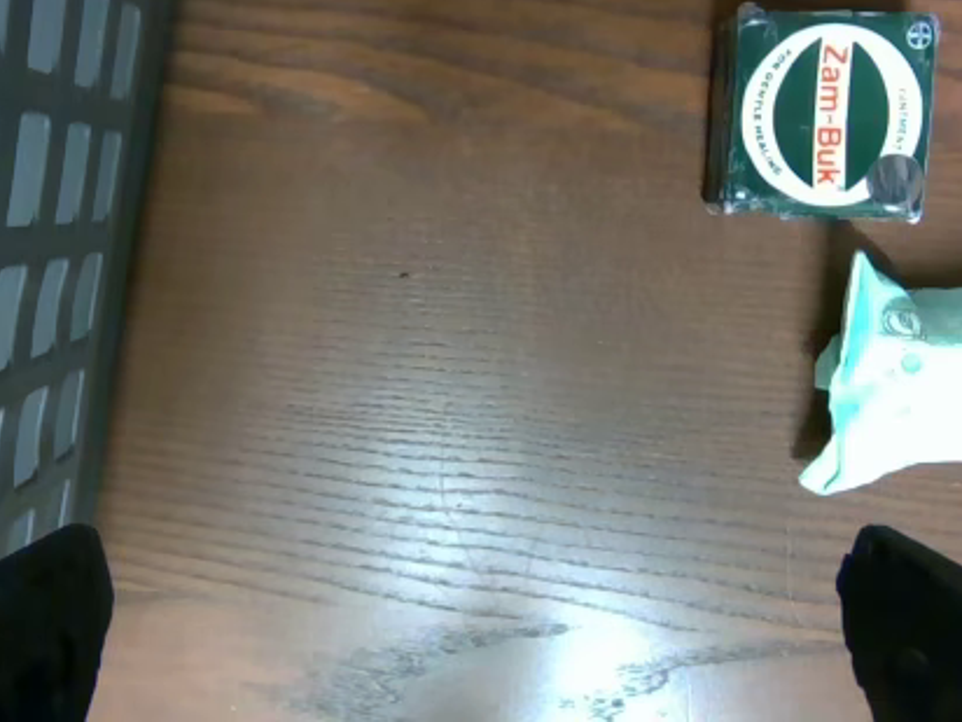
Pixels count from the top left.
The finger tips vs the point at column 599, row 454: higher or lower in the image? lower
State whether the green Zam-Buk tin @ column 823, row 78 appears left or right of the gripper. right
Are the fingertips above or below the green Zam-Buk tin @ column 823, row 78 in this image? below
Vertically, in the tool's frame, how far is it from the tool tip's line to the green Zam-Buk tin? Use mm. up by 32
